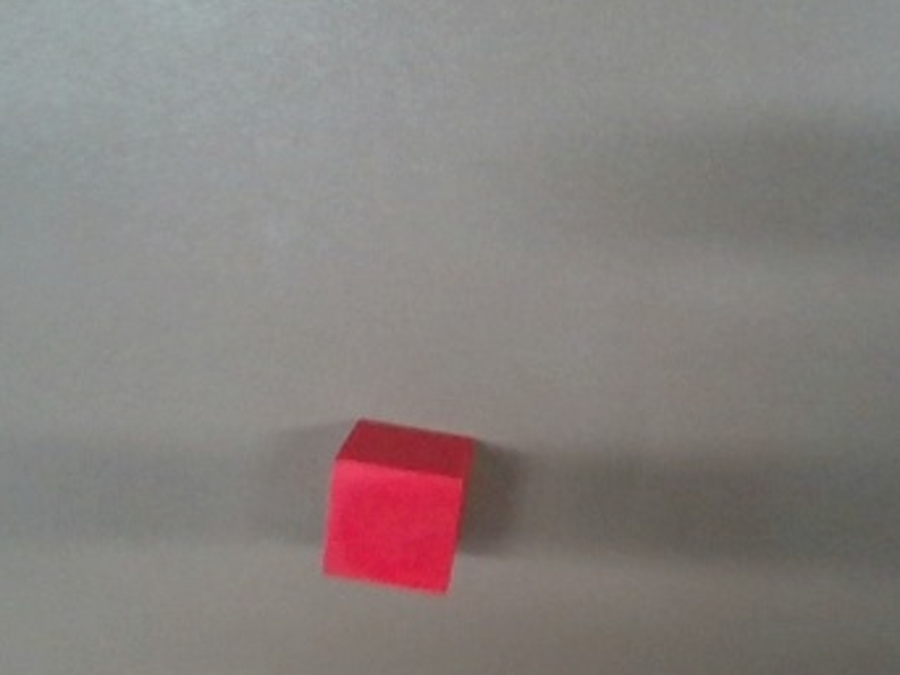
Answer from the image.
**Question:** Quick one: is the red cube under 0.019 metres wide? Reply YES or NO.
**Answer:** NO

**Question:** Guess how far the red cube is from the lens.
**Answer:** Roughly 0.251 metres from the viewpoint.

